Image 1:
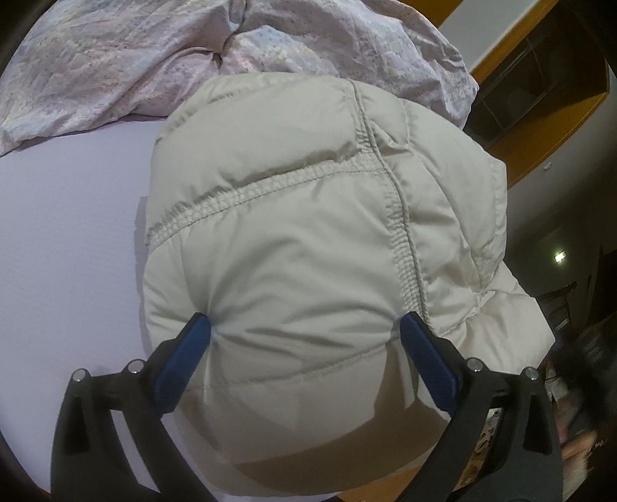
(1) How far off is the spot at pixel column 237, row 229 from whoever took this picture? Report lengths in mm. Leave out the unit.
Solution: 100
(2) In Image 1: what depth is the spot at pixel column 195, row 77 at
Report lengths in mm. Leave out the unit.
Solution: 250
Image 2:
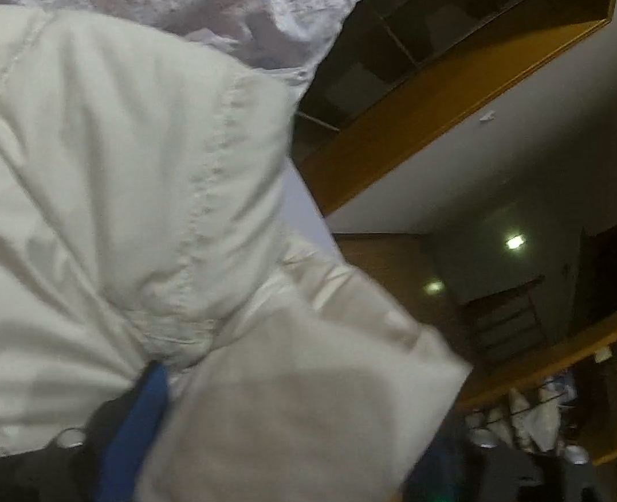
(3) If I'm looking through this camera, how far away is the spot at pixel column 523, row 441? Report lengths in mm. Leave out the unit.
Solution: 1530
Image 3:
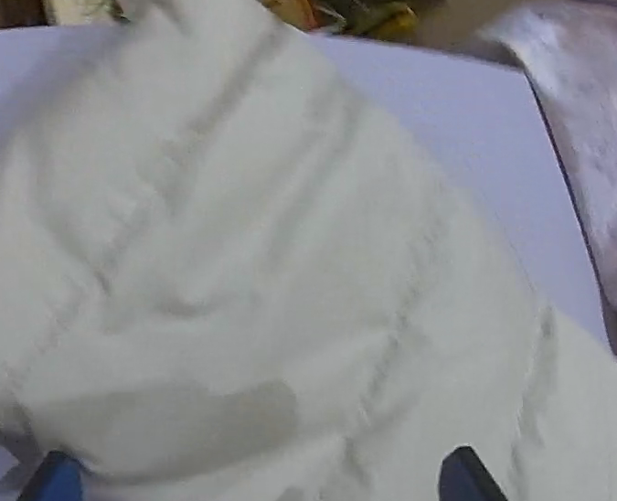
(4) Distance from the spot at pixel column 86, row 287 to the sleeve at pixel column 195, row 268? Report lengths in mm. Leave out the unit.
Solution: 27
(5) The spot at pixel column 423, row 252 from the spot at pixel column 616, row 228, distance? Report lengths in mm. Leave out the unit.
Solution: 285
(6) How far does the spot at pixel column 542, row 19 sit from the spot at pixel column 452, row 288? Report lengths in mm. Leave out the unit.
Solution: 381
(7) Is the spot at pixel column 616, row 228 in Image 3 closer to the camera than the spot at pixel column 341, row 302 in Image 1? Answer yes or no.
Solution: no
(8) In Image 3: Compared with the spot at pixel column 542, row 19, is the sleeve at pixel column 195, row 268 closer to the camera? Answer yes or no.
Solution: yes
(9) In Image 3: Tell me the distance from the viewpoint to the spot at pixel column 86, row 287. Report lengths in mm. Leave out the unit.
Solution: 117
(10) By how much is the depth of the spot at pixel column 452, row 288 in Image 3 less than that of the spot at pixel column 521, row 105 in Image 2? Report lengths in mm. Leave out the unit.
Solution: 1236
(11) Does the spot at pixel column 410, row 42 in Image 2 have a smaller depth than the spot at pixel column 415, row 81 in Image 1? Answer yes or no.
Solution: no
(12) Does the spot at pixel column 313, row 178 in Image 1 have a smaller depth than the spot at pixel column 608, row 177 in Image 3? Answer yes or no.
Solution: yes
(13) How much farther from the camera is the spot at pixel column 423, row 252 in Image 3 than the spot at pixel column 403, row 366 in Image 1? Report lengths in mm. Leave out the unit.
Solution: 98
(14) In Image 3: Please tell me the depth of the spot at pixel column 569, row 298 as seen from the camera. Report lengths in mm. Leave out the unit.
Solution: 362
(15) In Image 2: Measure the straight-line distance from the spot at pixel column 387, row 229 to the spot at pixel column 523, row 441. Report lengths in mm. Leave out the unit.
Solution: 1754
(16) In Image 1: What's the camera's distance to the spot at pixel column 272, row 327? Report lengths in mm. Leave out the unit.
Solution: 98
